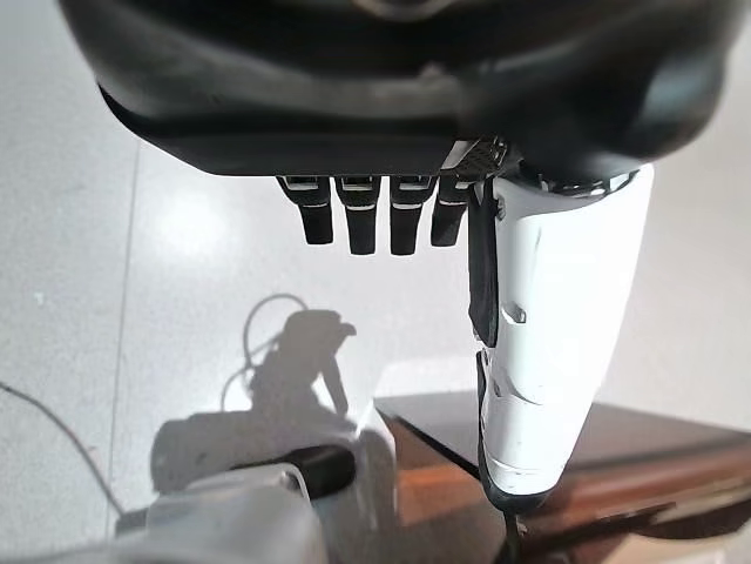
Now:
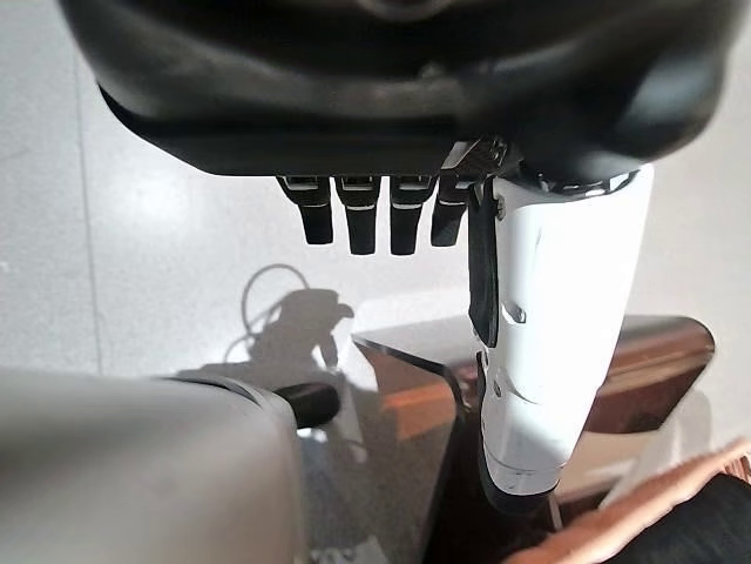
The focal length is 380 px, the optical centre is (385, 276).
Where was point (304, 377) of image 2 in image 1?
[319, 439]
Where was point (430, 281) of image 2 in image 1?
[459, 348]
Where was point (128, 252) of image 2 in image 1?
[161, 293]
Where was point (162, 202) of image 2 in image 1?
[201, 247]
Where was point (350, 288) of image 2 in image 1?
[376, 348]
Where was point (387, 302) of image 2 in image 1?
[414, 367]
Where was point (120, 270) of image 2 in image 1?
[150, 311]
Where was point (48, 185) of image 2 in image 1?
[96, 221]
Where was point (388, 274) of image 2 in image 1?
[417, 337]
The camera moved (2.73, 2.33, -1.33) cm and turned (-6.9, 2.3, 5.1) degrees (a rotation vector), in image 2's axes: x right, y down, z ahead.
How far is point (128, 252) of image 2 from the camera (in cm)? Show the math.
Match in image 1: (161, 293)
Lens distortion: small
With the camera's turn undone = (161, 293) rotated by (6.9, -2.3, -5.1) degrees = (141, 268)
Parallax in y = 268 − 252 = 16 px
Pixels from centre = 268 − 276 = -8 px
Depth = (focal length × move down − pixels from centre × move ahead) ÷ parallax = (380 × 2.33 − (-8) × (-1.33)) ÷ 16 = (885.4 − 10.64) ÷ 16 = 874.76 ÷ 16 = 54.7 cm
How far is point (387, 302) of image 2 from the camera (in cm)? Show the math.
Match in image 1: (414, 367)
Lens distortion: small
With the camera's turn undone = (414, 367) rotated by (6.9, -2.3, -5.1) degrees = (404, 317)
Parallax in x = 404 − 387 = 17 px
Pixels from centre = 404 − 385 = 19 px
Depth = (focal length × move right − pixels from centre × move ahead) ÷ parallax = (380 × 2.73 − 19 × (-1.33)) ÷ 17 = (1037.4 − (-25.27)) ÷ 17 = 1062.67 ÷ 17 = 62.5 cm
